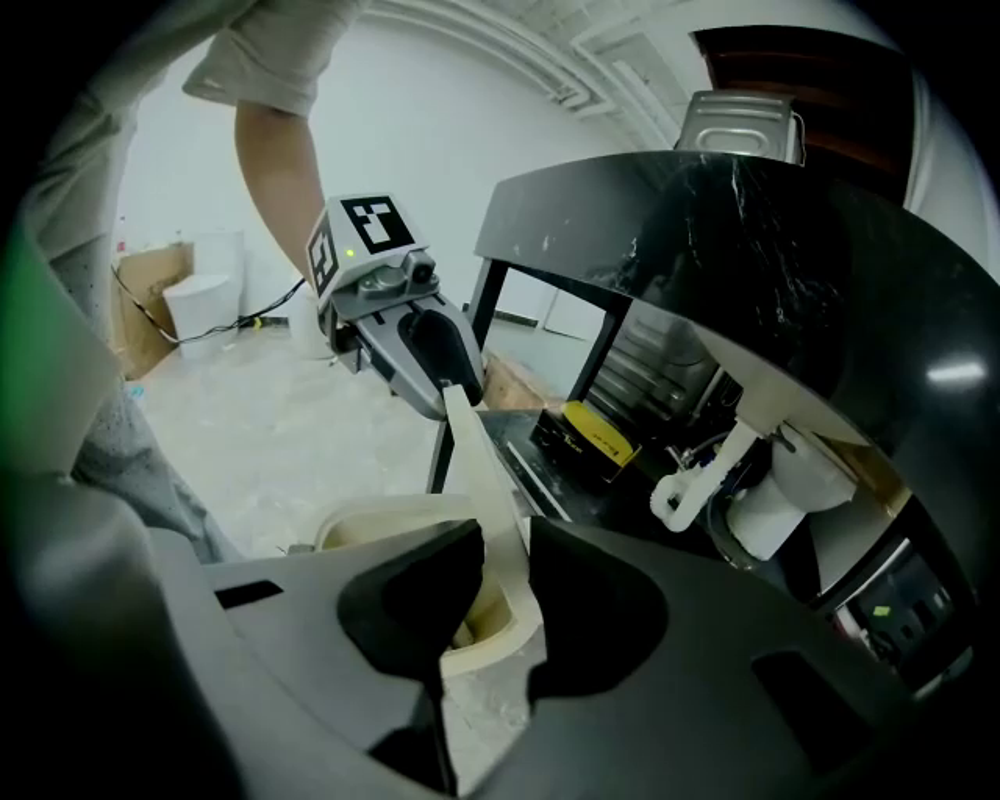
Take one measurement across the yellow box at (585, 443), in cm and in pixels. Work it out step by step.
Real size ≈ 24.8 cm
Endpoints: (541, 412), (622, 469)
Apparent size = √((622 - 541)² + (469 - 412)²) = 99 px
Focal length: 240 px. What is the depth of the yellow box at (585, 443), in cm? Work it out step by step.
Distance = focal length · real size / apparent size = 240 · 24.8 / 99 = 60.1 cm
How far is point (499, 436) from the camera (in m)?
0.556
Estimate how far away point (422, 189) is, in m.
1.425
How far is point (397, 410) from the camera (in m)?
1.043
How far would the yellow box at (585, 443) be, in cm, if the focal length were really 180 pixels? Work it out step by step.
Distance = focal length · real size / apparent size = 180 · 24.8 / 99 = 45.1 cm
